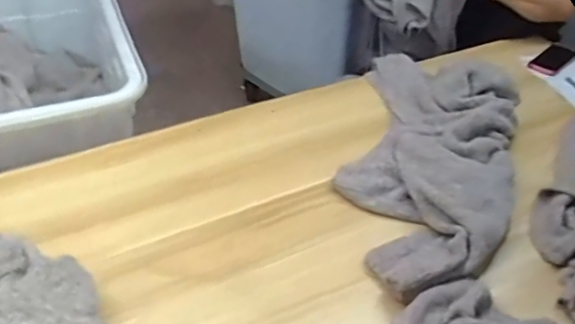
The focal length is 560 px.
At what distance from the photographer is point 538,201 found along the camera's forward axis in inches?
41.82

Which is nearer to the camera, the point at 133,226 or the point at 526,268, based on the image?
the point at 526,268

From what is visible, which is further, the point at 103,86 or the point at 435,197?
the point at 103,86

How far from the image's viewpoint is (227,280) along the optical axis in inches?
36.72

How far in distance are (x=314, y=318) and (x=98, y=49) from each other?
118.7 cm

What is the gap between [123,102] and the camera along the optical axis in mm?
1195

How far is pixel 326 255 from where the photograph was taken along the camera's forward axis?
3.211 ft

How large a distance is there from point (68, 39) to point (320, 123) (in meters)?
0.850

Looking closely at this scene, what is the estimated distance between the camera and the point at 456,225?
94.2 centimetres

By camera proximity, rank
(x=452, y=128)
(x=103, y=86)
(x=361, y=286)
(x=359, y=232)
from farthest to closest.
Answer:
(x=103, y=86) > (x=452, y=128) > (x=359, y=232) > (x=361, y=286)

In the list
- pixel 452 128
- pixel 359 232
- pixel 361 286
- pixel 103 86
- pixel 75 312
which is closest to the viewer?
pixel 75 312

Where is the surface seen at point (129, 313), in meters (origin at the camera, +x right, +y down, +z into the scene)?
(-0.243, 0.233, 0.866)

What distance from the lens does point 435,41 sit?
1746mm

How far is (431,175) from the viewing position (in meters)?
1.060

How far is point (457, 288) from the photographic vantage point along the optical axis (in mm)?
874

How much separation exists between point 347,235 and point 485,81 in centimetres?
57.9

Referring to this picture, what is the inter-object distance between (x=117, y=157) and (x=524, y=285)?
0.811 meters

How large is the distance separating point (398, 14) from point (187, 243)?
3.363ft

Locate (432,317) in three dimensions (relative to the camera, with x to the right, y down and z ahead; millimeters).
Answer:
(220, 235, 851)

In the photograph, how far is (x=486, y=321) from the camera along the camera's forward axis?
0.819 m

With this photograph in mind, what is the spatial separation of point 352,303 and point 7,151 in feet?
2.706

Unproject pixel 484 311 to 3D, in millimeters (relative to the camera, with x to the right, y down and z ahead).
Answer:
(297, 226, 846)

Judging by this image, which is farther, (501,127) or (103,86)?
(103,86)
